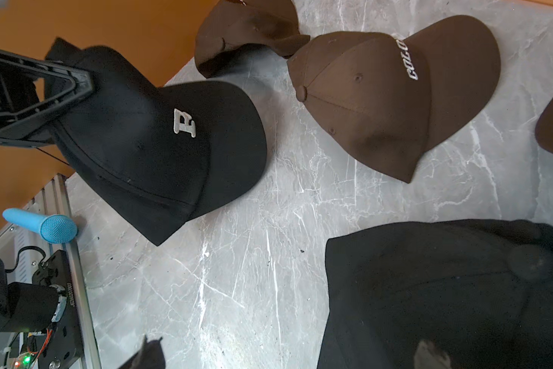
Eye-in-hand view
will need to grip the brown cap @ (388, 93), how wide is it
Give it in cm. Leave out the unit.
14.9
